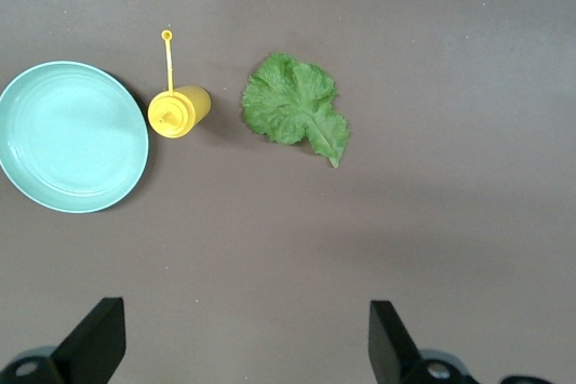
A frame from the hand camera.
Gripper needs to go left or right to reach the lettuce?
right

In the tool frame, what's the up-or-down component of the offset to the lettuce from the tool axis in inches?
up: 3.3 inches

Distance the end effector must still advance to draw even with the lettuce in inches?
15.0 inches

